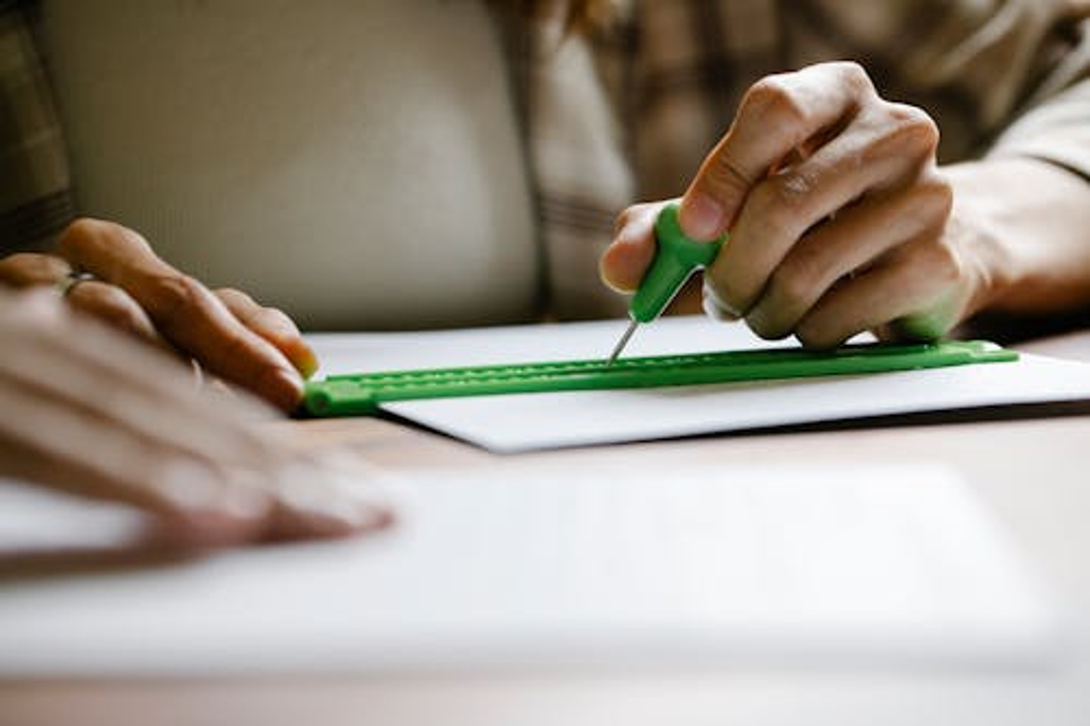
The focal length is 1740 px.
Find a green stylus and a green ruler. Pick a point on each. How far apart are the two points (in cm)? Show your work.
Green stylus: at (665, 271), depth ~ 49.3 cm
Green ruler: at (637, 373), depth ~ 47.3 cm
Offset across the image ~ 3.0 cm
Depth offset = 49.3 - 47.3 = 2.0 cm
Distance = sqrt(offset across the image**2 + depth offset**2) = sqrt(3.0**2 + 2.0**2) = 3.6 cm
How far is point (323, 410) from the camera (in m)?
0.455
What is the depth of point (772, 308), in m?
0.511
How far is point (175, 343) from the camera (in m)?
0.458
